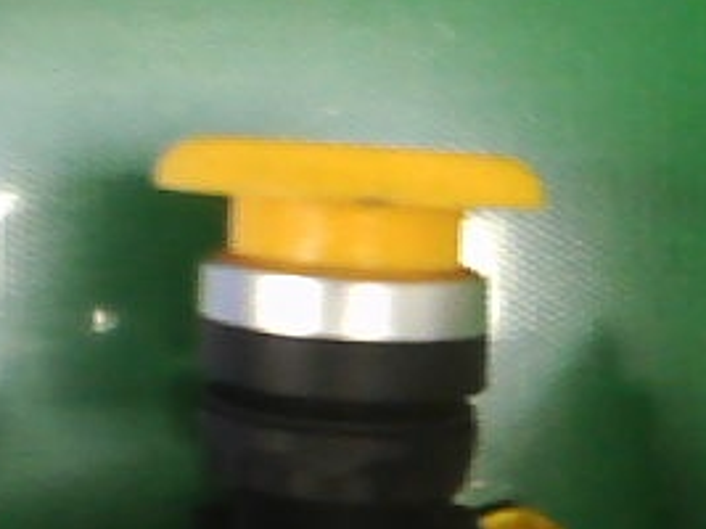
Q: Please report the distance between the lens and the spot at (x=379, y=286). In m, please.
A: About 0.110 metres
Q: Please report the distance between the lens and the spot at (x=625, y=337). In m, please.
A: About 0.158 metres
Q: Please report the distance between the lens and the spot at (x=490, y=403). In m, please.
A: About 0.155 metres
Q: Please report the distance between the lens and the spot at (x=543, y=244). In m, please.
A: About 0.156 metres
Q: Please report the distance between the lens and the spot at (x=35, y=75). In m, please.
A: About 0.150 metres
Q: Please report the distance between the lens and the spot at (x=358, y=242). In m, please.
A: About 0.112 metres
